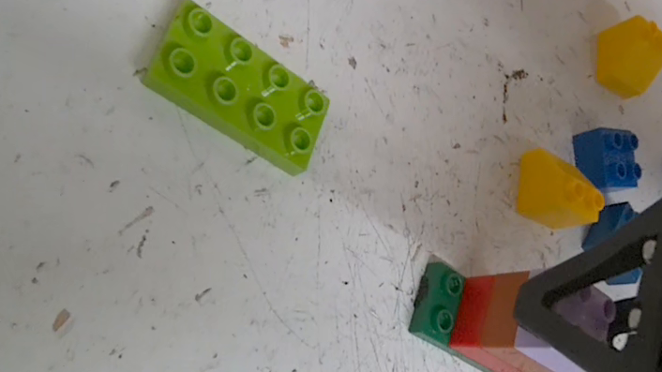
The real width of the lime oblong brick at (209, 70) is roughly thirty-three millimetres.
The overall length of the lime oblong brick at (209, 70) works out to sixty-three millimetres.
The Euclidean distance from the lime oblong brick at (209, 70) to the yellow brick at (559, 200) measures one hundred seventy-six millimetres.
